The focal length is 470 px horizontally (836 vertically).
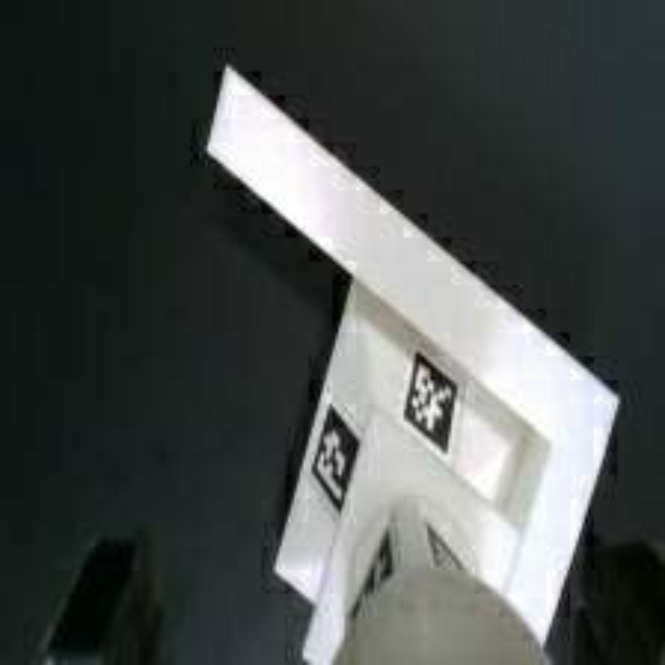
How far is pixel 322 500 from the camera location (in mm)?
204

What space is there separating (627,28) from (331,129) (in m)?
0.131

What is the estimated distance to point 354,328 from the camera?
0.203 meters

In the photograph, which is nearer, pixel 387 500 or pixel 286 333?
pixel 387 500

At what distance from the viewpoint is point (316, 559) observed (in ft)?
0.673

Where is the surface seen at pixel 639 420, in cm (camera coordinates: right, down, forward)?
(13.8, 2.4, 21.5)

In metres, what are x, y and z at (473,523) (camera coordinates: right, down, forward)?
(0.045, 0.037, 0.156)

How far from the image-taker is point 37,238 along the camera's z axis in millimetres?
219

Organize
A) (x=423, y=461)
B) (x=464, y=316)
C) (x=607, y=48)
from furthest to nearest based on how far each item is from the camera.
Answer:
(x=607, y=48)
(x=464, y=316)
(x=423, y=461)

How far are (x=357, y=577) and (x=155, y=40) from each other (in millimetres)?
157

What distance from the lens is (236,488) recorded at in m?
0.224

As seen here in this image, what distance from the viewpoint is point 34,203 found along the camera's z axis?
0.218 metres

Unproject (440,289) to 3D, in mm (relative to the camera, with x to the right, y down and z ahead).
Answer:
(40, -8, 183)

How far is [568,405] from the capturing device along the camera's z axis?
0.186 m

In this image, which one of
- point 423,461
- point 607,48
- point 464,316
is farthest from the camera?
point 607,48

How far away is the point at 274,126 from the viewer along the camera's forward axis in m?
0.179

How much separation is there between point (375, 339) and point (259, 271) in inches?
2.26

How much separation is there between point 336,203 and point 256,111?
3.6 cm

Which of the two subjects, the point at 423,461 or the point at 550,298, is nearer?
the point at 423,461

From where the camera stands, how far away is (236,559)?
0.227m

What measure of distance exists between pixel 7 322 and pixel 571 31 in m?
0.268

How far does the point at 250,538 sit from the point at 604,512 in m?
0.166

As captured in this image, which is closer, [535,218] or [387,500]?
[387,500]
